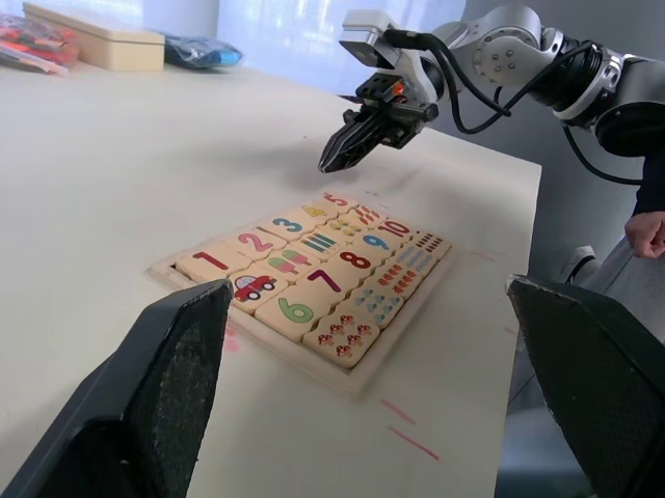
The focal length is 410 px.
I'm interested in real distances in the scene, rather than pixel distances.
The direct distance between point column 481, row 399 and point column 360, row 300 works out to 0.080m.
Comparing point column 360, row 300 and point column 187, row 43, the smaller distance from the camera belongs to point column 360, row 300.
Comparing point column 481, row 399 and point column 393, row 50, the smaller distance from the camera belongs to point column 481, row 399.
The depth of point column 464, row 259 exceeds that of point column 35, row 415 by 0.190m.
The estimated depth of point column 642, row 140 from the camera is 0.384m.
The Euclidean distance from point column 393, row 50 to point column 187, row 43 measures 0.503m.
